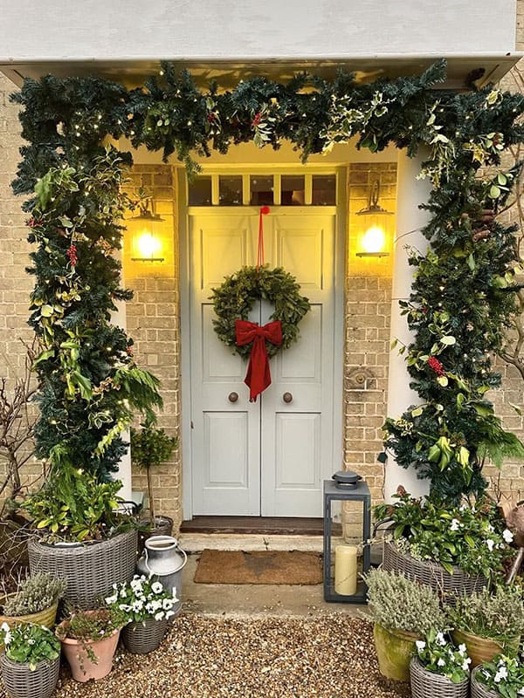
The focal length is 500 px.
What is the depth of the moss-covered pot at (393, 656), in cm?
229.3
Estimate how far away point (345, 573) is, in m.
3.01
